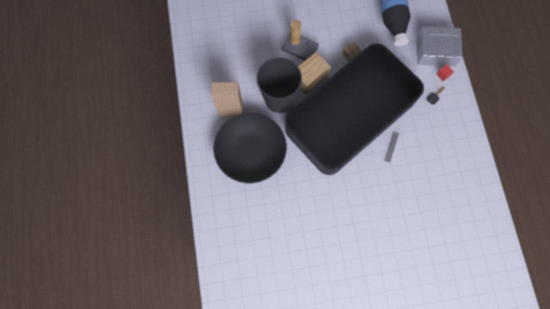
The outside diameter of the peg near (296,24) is 22 mm.
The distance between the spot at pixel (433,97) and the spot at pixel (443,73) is 54 mm.
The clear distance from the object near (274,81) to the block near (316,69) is 13 mm.
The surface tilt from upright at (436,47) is 90 deg.
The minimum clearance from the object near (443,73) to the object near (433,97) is 11 mm.
